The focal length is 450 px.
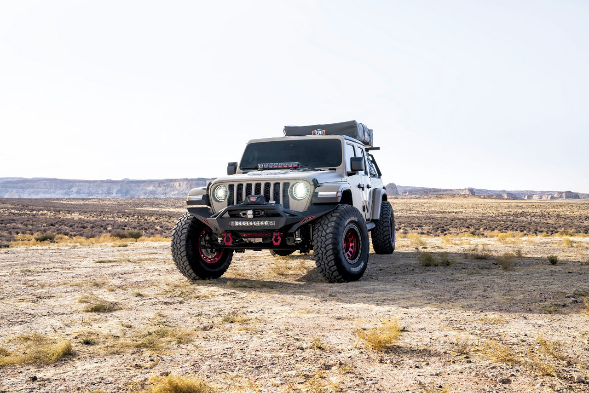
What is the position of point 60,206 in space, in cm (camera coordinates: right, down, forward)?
(-4179, 185, 7994)

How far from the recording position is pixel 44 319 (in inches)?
213

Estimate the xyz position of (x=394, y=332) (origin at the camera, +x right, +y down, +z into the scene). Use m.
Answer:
(0.94, 1.27, 4.21)

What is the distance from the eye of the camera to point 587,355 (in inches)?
144

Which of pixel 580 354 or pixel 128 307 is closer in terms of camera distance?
pixel 580 354

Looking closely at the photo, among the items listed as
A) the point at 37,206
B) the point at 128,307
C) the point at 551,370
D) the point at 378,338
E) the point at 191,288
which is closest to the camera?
the point at 551,370

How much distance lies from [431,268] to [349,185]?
9.45 ft

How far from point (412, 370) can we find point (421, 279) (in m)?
4.70

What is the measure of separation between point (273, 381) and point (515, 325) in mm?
2781

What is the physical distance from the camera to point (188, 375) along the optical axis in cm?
346

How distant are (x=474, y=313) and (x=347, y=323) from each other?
1552 millimetres

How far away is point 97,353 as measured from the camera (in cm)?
405

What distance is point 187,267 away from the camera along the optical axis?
7770 millimetres

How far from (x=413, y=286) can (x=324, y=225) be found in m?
1.76

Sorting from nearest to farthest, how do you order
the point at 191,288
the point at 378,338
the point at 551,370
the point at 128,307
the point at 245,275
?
the point at 551,370, the point at 378,338, the point at 128,307, the point at 191,288, the point at 245,275

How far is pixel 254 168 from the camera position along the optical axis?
9188 millimetres

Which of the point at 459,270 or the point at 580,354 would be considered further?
the point at 459,270

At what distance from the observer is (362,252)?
787 cm

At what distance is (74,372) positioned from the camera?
3594 mm

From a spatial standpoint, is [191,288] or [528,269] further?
[528,269]

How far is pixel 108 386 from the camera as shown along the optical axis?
328 centimetres

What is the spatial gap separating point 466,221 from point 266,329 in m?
44.8

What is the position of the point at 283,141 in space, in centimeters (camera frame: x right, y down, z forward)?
(-24, -115, 936)
